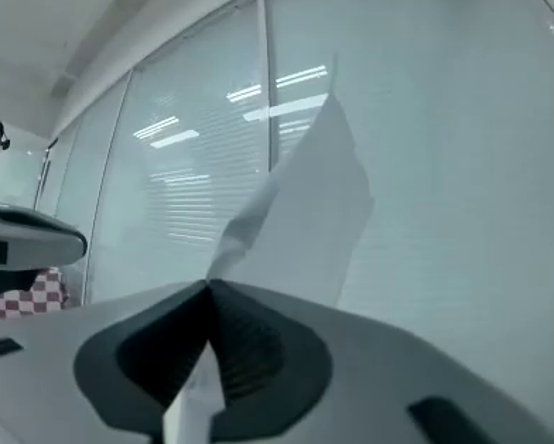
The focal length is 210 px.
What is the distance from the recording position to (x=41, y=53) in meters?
1.11

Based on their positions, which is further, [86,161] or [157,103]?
[86,161]

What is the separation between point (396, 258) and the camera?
48.5cm

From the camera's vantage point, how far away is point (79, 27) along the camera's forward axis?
3.493 ft

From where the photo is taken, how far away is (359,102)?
534 mm

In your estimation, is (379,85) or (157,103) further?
(157,103)

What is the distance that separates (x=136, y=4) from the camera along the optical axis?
1.16m

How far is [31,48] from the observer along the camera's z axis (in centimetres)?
96.2

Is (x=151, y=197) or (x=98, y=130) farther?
(x=98, y=130)

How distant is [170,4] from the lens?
3.174ft

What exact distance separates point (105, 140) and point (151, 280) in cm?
109.9

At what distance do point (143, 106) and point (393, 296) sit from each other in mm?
1362

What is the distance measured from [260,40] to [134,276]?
3.674 feet

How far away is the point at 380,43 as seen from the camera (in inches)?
19.99

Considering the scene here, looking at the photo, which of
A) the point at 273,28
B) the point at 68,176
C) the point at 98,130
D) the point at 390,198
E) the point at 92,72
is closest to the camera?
the point at 390,198

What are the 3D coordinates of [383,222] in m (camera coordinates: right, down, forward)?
(0.244, 0.008, 0.501)

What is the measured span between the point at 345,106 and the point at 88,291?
149.1cm

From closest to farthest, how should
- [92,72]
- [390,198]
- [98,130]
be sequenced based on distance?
[390,198] < [98,130] < [92,72]

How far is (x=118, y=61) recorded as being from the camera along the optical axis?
119.4 cm

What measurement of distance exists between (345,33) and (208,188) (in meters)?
0.70

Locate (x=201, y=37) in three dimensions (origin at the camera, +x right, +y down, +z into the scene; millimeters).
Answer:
(-344, -967, 810)

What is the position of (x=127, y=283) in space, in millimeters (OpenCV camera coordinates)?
(-625, 305, 798)

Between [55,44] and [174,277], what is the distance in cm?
335.7
